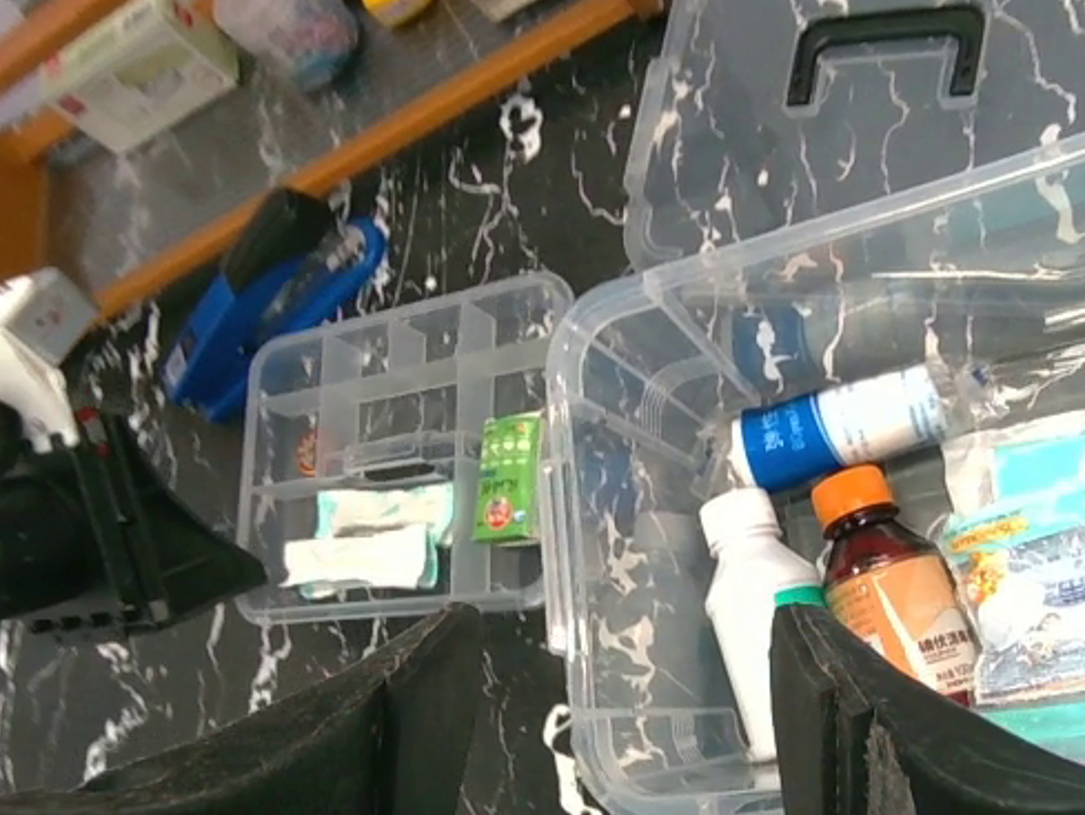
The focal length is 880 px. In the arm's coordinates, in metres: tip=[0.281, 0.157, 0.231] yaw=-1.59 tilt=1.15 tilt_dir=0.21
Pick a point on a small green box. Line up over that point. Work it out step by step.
Small green box: pixel (509, 522)
Where the gripper would land: (887, 669)
Offset right in the picture: about -0.160 m
Offset up in the picture: about 0.068 m
Picture right, in the arm's axes = (cos(yaw), sin(yaw)) = (cos(-1.59), sin(-1.59)) = (-0.019, -1.000)
Picture up, in the arm's axes = (-sin(yaw), cos(yaw)) = (1.000, -0.019)
Move = offset right * picture right + offset up * picture up = -0.160 * (-0.019, -1.000) + 0.068 * (1.000, -0.019) = (0.071, 0.159) m
New position = tip + move = (0.281, 0.157) + (0.071, 0.159) = (0.352, 0.316) m
Distance to move = sqrt(0.071^2 + 0.159^2) = 0.174 m
Lined up before the move (within 0.02 m)? 0.174 >= 0.02, so no
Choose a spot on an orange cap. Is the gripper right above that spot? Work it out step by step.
Orange cap: pixel (855, 489)
Where the gripper would land: (887, 669)
Offset right in the picture: about -0.001 m
Offset up in the picture: about 0.064 m
Picture right, in the arm's axes = (cos(yaw), sin(yaw)) = (cos(-1.59), sin(-1.59)) = (-0.019, -1.000)
Picture up, in the arm's axes = (-sin(yaw), cos(yaw)) = (1.000, -0.019)
Move = offset right * picture right + offset up * picture up = -0.001 * (-0.019, -1.000) + 0.064 * (1.000, -0.019) = (0.064, 0.000) m
New position = tip + move = (0.281, 0.157) + (0.064, 0.000) = (0.345, 0.157) m
Distance to move = sqrt(0.064^2 + 0.000^2) = 0.064 m
Lined up (within 0.02 m)? 0.064 >= 0.02, so no
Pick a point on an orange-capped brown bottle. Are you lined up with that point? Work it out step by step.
Orange-capped brown bottle: pixel (888, 589)
Where the gripper would land: (887, 669)
Offset right in the picture: about 0.012 m
Offset up in the picture: about 0.025 m
Picture right, in the arm's axes = (cos(yaw), sin(yaw)) = (cos(-1.59), sin(-1.59)) = (-0.019, -1.000)
Picture up, in the arm's axes = (-sin(yaw), cos(yaw)) = (1.000, -0.019)
Move = offset right * picture right + offset up * picture up = 0.012 * (-0.019, -1.000) + 0.025 * (1.000, -0.019) = (0.025, -0.012) m
New position = tip + move = (0.281, 0.157) + (0.025, -0.012) = (0.306, 0.145) m
Distance to move = sqrt(0.025^2 + (-0.012)^2) = 0.028 m
Lined up (within 0.02 m)? 0.028 >= 0.02, so no
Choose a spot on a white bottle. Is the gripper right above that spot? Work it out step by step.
White bottle: pixel (762, 574)
Where the gripper would land: (887, 669)
Offset right in the picture: about -0.036 m
Offset up in the picture: about 0.034 m
Picture right, in the arm's axes = (cos(yaw), sin(yaw)) = (cos(-1.59), sin(-1.59)) = (-0.019, -1.000)
Picture up, in the arm's axes = (-sin(yaw), cos(yaw)) = (1.000, -0.019)
Move = offset right * picture right + offset up * picture up = -0.036 * (-0.019, -1.000) + 0.034 * (1.000, -0.019) = (0.035, 0.035) m
New position = tip + move = (0.281, 0.157) + (0.035, 0.035) = (0.316, 0.192) m
Distance to move = sqrt(0.035^2 + 0.035^2) = 0.049 m
Lined up (within 0.02 m)? 0.049 >= 0.02, so no
